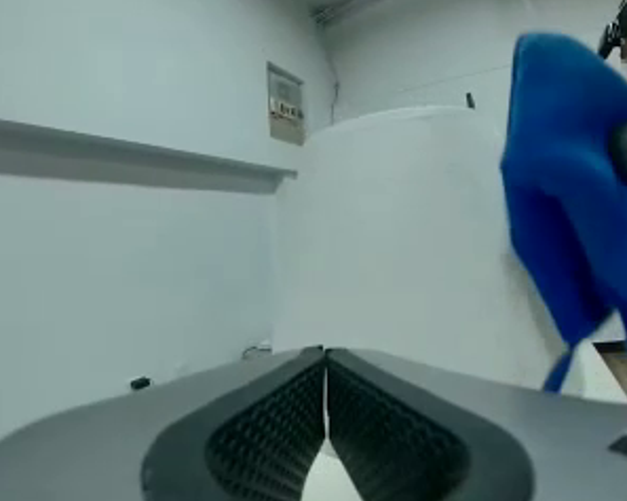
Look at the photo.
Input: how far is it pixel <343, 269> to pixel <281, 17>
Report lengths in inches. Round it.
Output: It's about 105 inches.
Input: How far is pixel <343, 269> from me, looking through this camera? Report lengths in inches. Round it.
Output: 6 inches or so.
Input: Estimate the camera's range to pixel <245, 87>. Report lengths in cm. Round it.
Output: Roughly 180 centimeters.
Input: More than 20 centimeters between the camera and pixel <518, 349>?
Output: no
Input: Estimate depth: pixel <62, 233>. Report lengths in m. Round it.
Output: 1.12 meters.
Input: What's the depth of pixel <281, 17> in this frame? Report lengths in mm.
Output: It's 2088 millimeters away.
